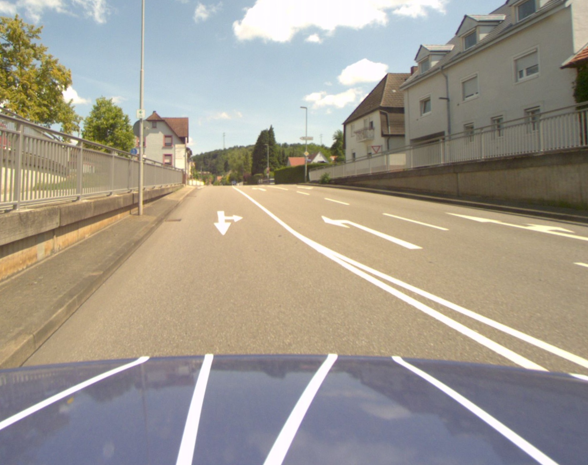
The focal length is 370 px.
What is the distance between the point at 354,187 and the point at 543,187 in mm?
14628

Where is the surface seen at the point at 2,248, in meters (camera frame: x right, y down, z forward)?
(-3.58, 0.25, 3.92)

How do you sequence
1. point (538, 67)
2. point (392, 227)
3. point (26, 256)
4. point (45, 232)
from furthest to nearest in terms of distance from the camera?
1. point (538, 67)
2. point (392, 227)
3. point (45, 232)
4. point (26, 256)

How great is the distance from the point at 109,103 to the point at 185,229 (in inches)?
1156

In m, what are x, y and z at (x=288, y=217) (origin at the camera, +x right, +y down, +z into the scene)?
(-0.32, -0.53, 12.53)

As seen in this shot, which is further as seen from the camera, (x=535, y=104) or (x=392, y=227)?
(x=535, y=104)

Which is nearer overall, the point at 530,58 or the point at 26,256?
the point at 26,256

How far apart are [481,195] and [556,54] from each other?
32.3 ft

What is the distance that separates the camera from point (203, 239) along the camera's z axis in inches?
341

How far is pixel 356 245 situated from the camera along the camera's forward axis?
8216 millimetres

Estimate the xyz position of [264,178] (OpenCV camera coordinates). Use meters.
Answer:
(-6.88, -11.33, 77.14)

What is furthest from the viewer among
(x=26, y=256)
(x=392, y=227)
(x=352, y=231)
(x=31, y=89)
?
(x=31, y=89)

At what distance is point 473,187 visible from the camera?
52.2ft

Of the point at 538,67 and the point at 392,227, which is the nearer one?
the point at 392,227

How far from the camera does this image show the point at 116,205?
8903 mm

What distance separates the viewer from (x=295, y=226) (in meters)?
10.9

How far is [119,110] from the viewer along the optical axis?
104 feet

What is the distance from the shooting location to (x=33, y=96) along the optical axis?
16.3 m

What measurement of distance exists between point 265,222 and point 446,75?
2144cm

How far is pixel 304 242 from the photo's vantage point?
849 centimetres

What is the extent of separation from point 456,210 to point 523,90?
1194cm

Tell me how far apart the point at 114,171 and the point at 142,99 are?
282cm

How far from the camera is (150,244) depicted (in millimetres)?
8138
